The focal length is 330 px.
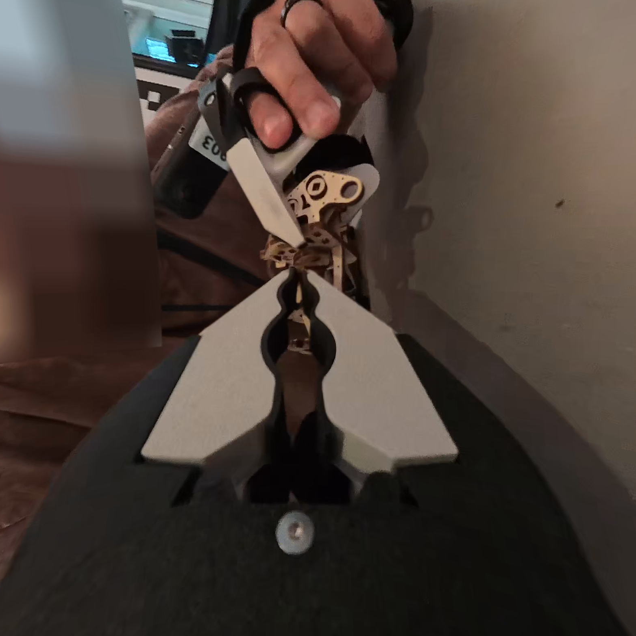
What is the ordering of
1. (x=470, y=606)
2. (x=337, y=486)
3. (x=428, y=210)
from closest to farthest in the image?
(x=470, y=606)
(x=337, y=486)
(x=428, y=210)

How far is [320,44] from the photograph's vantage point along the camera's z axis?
0.505 ft

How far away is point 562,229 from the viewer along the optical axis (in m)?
0.095

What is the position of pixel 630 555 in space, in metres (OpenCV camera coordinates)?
(0.064, 0.049, 0.073)

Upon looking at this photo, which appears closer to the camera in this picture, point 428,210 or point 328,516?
point 328,516

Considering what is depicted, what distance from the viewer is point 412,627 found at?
0.043 m

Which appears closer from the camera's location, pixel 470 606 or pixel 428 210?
pixel 470 606

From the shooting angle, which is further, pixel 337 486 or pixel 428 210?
pixel 428 210

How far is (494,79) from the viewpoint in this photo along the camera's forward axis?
13.0 cm

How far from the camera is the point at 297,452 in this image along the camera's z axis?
15.3cm

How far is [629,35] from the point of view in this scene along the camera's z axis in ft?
0.270

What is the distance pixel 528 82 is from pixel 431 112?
0.074 m

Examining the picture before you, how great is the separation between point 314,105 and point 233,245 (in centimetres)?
28.5

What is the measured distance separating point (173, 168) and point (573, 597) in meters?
0.275

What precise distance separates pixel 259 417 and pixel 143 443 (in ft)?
0.078

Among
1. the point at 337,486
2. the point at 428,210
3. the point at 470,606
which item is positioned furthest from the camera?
the point at 428,210

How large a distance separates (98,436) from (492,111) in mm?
167

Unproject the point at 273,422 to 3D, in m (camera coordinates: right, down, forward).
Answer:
(-0.010, 0.023, 0.072)

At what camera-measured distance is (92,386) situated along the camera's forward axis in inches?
12.66

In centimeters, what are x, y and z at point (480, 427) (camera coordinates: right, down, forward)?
(3.4, 2.3, 7.2)

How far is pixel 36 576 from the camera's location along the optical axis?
4.8 centimetres

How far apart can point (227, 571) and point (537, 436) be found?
8.9 cm

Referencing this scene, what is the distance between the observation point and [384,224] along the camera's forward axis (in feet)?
0.752
